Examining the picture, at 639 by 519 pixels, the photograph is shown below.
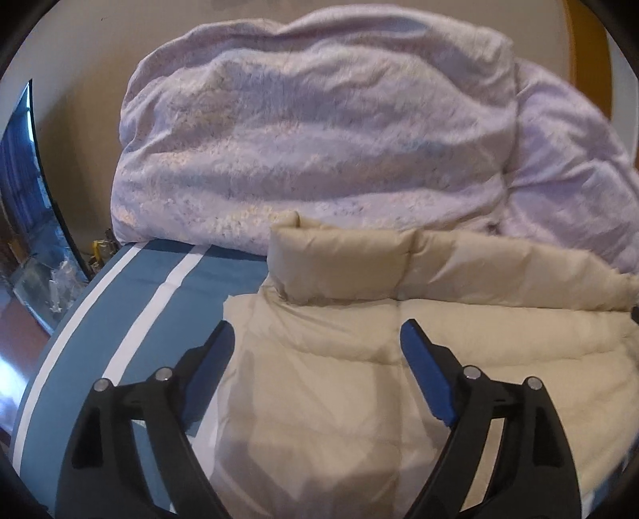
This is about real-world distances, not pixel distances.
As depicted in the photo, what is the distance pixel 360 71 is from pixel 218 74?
0.174 meters

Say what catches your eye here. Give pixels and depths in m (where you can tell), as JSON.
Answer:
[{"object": "bunched lilac duvet", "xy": [312, 139], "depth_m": 0.248}, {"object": "beige puffer jacket", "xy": [359, 379]}, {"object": "blue white-striped bedsheet", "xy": [159, 279], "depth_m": 0.275}]

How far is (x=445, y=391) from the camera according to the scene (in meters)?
0.071

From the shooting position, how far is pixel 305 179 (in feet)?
0.875

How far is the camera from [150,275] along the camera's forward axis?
280 millimetres

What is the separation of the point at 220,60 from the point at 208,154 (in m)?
0.134

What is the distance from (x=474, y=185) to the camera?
9.83 inches

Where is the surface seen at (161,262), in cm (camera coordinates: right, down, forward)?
(-22.5, 0.2, 30.1)

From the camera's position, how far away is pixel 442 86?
0.199m

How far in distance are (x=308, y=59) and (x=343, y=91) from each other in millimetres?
61

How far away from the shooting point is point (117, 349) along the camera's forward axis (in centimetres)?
18.9

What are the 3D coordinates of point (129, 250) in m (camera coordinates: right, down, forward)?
(-0.318, -0.019, 0.326)

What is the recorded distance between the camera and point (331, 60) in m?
0.201

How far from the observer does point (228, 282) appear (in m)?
0.274

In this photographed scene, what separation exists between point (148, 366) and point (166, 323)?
0.055 m

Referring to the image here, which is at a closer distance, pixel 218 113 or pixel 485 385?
pixel 485 385

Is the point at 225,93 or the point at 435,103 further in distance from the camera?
the point at 225,93

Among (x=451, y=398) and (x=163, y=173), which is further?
(x=163, y=173)
